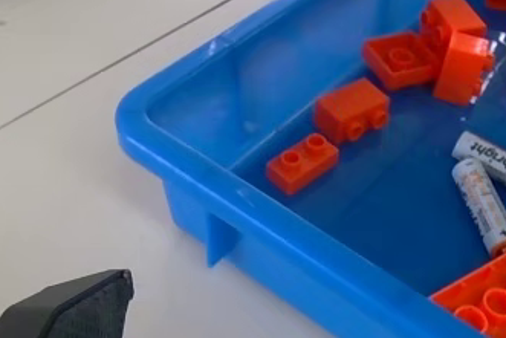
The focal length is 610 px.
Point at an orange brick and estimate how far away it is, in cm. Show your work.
Position in the image: (295, 167)
Endpoints: (274, 183), (331, 144)
Span in the image = √((331 − 274)² + (183 − 144)²) = 69 px
Actual span ≈ 3.0 cm
Depth = focal length × actual span / span in the image = 610 × 3.0 / 69 = 26.5 cm
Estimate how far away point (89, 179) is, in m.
0.245
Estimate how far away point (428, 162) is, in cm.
26.8
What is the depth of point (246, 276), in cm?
22.5
